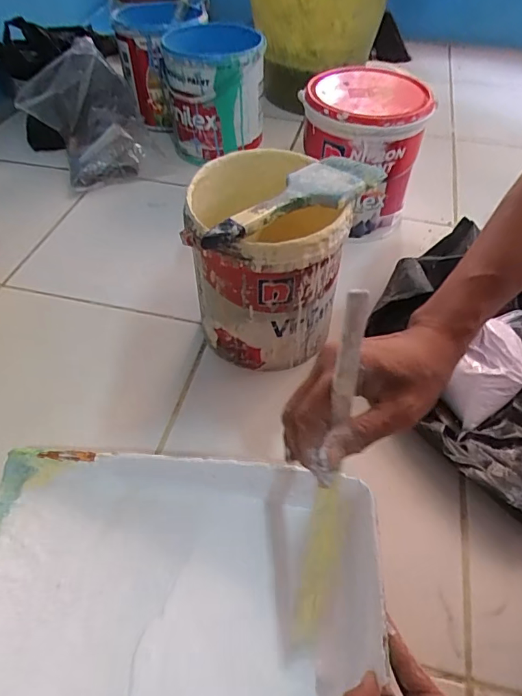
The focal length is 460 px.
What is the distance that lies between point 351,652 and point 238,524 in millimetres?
130

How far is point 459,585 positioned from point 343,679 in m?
0.141

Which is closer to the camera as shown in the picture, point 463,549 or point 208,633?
point 208,633

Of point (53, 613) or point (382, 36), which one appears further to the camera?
point (382, 36)

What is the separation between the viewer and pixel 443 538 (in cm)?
43.5

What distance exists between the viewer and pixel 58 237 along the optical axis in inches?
28.24

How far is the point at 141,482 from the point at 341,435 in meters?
0.240

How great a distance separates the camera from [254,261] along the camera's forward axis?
0.431 metres

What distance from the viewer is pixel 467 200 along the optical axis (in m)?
0.931

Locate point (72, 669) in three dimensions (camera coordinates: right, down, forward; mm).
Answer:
(-143, 244, 351)

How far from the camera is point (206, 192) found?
1.689 feet

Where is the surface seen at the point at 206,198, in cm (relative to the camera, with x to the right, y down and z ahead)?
(-6.1, -16.8, 51.8)

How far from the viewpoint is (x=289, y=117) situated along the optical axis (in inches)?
41.12

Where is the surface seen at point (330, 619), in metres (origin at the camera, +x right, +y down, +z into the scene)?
(0.056, 0.218, 0.370)

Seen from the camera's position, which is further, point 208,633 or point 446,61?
point 446,61

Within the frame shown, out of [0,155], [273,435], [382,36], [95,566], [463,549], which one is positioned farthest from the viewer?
[382,36]

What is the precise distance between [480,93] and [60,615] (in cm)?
134.2

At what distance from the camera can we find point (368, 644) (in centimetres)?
35.8

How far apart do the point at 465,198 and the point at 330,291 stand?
0.582 metres

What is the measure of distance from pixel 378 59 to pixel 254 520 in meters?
1.244

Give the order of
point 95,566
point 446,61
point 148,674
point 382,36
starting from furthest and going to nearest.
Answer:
point 446,61
point 382,36
point 95,566
point 148,674

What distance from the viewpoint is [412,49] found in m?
1.255

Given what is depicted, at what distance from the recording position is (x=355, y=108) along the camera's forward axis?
63.2 centimetres
